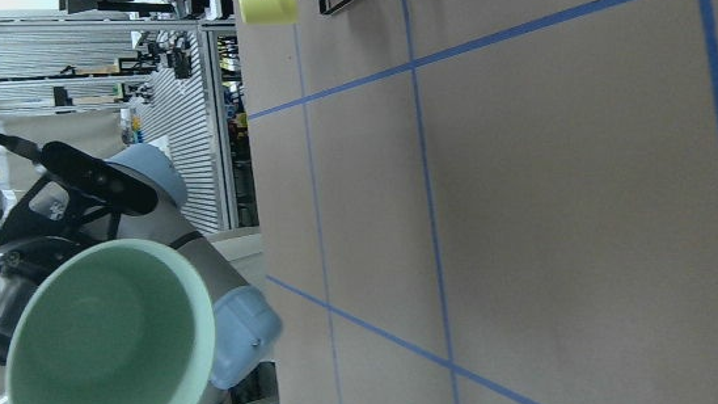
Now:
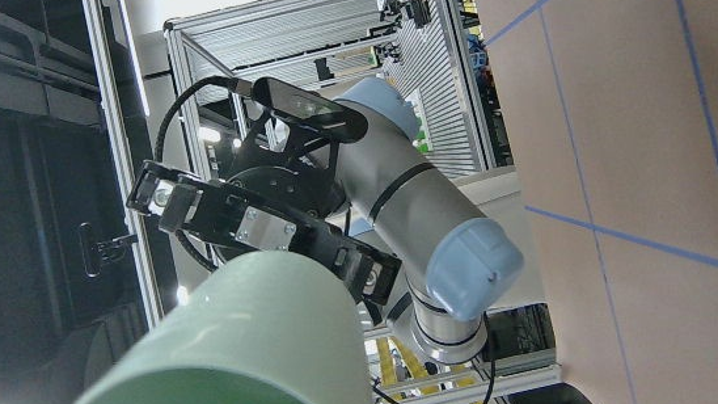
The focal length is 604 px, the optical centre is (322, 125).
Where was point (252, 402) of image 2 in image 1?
out of view
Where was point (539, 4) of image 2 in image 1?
[303, 101]
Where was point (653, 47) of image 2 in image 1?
[397, 169]
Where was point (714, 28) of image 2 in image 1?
[447, 169]
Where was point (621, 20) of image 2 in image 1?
[374, 138]
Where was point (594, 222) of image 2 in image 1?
[330, 303]
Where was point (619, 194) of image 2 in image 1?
[354, 282]
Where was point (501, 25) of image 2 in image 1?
[265, 107]
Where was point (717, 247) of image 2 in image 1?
[430, 341]
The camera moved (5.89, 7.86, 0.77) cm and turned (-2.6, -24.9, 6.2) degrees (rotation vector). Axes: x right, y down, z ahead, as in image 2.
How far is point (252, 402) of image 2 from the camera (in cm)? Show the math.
In image 1: out of view, so can't triangulate
Estimated depth: about 17.5 cm
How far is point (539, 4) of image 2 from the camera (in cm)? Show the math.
In image 1: (303, 101)
Lens distortion: small
With the camera's turn undone = (303, 101) rotated by (2.6, 24.9, -6.2) degrees = (575, 57)
Disparity in y = 57 - 4 = 53 px
Pixels from centre = 57 - 125 = -68 px
Depth = (focal length * move down - pixels from centre * move ahead) / disparity = (604 * 7.86 - (-68) * 0.77) / 53 = (4747.44 - (-52.36)) / 53 = 4799.8 / 53 = 90.6 cm
